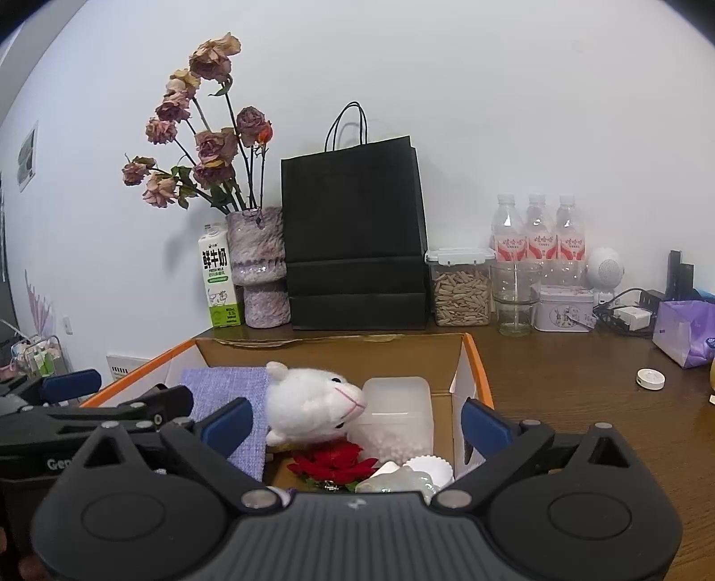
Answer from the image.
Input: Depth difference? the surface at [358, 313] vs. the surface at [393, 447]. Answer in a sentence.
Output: The surface at [358, 313] is farther by 36.2 centimeters.
